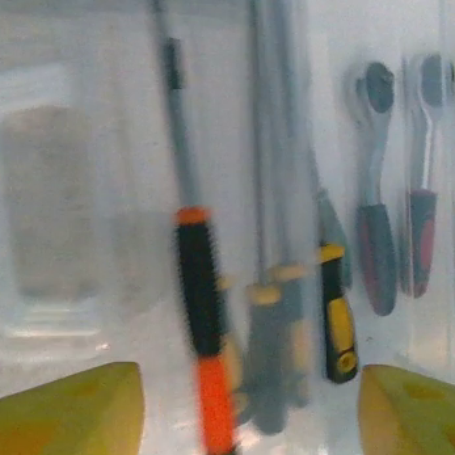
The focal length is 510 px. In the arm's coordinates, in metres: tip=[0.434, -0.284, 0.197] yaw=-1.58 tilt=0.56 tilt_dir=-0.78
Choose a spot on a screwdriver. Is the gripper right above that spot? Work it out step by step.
Screwdriver: at (194, 243)
Going straight down, the gripper lands at: (109, 245)
Gap right in the image ≈ 0.009 m
Gap up in the image ≈ 0.018 m
Image right, in the arm's axes = (cos(yaw), sin(yaw)) = (cos(-1.58), sin(-1.58)) = (-0.009, -1.000)
Image up, in the arm's axes = (-sin(yaw), cos(yaw)) = (1.000, -0.009)
Move = gap right × image right + gap up × image up = 0.009 × (-0.009, -1.000) + 0.018 × (1.000, -0.009) = (0.018, -0.009) m
Goal = tip + move = (0.434, -0.284) + (0.018, -0.009) = (0.452, -0.293) m
Distance to move = √(0.018² + (-0.009)²) = 0.02012 m
Lined up (within 0.02 m)? 0.02012 ≥ 0.02, so no
